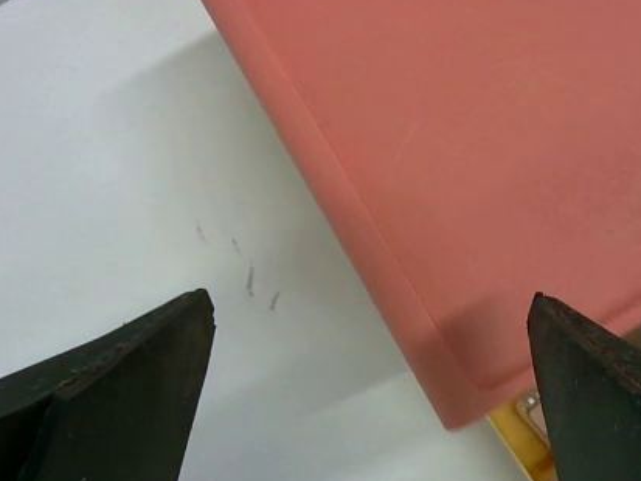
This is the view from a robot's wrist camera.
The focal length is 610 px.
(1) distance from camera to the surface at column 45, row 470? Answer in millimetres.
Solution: About 86 mm from the camera.
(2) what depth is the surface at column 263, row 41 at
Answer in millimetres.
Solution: About 192 mm from the camera.
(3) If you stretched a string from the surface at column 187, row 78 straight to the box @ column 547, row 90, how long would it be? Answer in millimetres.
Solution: Straight line: 231 mm.
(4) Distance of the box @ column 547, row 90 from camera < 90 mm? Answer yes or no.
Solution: No
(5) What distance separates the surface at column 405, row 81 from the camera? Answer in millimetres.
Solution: Looks like 186 mm.
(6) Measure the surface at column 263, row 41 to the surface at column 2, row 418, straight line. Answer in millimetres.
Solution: approx 141 mm
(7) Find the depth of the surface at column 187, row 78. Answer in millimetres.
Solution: Depth: 353 mm.
